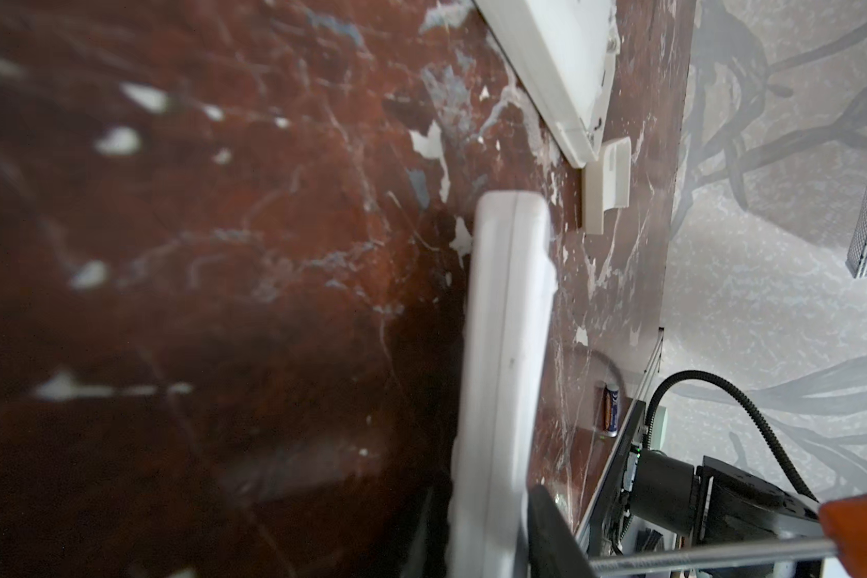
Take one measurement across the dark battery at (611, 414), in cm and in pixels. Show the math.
Actual span ≈ 4.5 cm
Edge pixels: (611, 383), (611, 436)
Span in pixels = 436 - 383 = 53 px
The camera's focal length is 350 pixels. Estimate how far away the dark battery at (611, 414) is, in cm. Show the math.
Distance from the camera = focal length * actual span / span in pixels = 350 * 4.5 / 53 = 29.7 cm
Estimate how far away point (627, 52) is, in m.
0.210
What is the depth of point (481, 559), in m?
0.074
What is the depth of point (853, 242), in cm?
41.4
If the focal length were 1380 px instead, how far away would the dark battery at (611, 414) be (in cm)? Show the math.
Distance from the camera = focal length * actual span / span in pixels = 1380 * 4.5 / 53 = 117.2 cm
